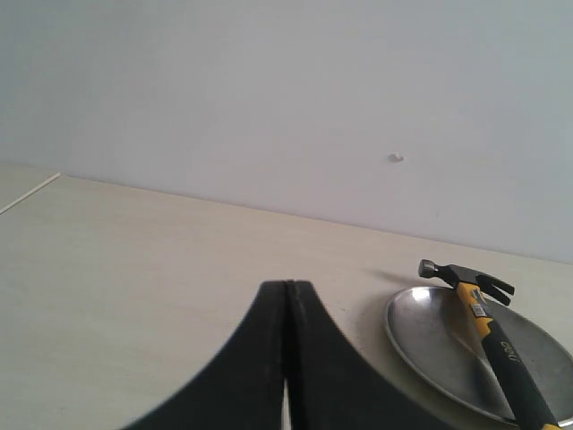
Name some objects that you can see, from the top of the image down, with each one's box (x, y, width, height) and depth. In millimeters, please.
1. hammer: [418, 260, 142, 170], 361 mm
2. round metal pan: [386, 287, 187, 139], 485 mm

